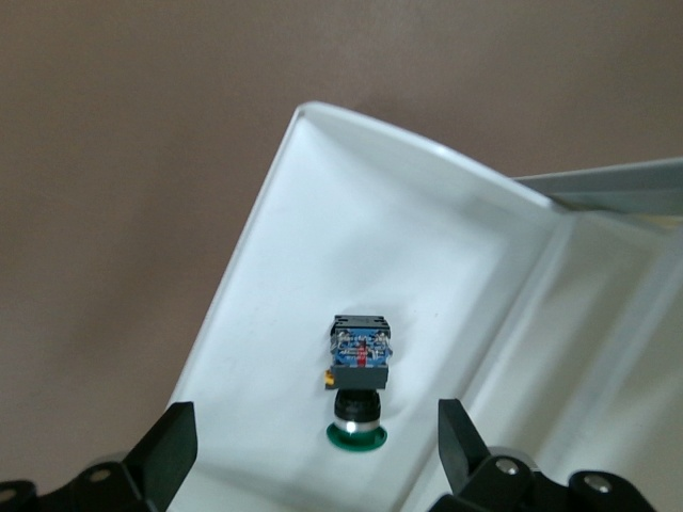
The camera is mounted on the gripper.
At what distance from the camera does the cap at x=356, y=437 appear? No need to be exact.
The cap at x=356, y=437 sits about 26 cm away.
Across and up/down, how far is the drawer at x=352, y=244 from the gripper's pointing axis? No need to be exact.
It's 2 cm right and 6 cm up.
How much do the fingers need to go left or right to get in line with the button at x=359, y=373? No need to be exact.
Close to 2 cm right.
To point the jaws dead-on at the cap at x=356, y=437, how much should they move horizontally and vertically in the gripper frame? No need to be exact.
It's 2 cm right and 6 cm down.
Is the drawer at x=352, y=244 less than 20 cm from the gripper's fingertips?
yes
